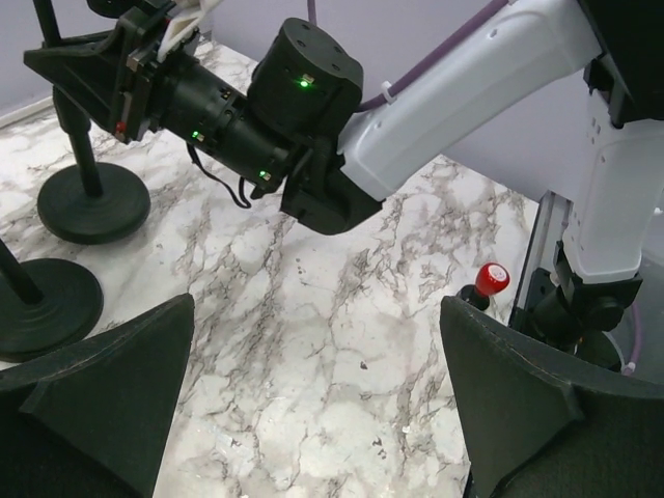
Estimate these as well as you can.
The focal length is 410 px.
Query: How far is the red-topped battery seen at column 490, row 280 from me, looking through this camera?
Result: 47.0 cm
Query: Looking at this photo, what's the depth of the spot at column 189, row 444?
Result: 35.9 cm
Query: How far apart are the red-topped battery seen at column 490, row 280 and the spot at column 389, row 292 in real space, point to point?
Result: 12.1 cm
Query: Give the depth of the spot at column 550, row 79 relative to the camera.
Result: 25.2 cm
